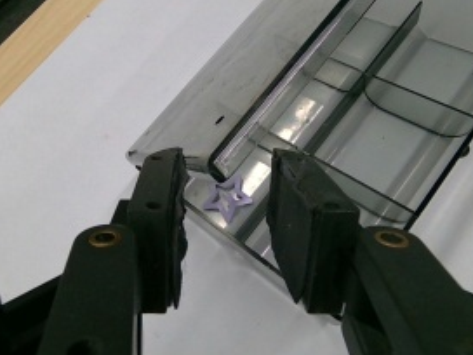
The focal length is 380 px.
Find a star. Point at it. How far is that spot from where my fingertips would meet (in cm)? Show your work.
Where the fingertips would meet: at (233, 184), depth ≈ 11.2 cm
Star: at (226, 199), depth ≈ 22.4 cm
Forward = object depth − fingertip depth = 22.4 − 11.2 = 11.2 cm
Right of the fingertips ≈ 0.6 cm
Down from the fingertips ≈ 1.1 cm
Straight-line distance = √(forward² + right² + down²) = √(11.2² + 0.6² + 1.1²) = 11.3 cm
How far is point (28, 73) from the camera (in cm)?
35.9
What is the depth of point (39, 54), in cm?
36.7
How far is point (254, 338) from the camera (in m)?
0.19
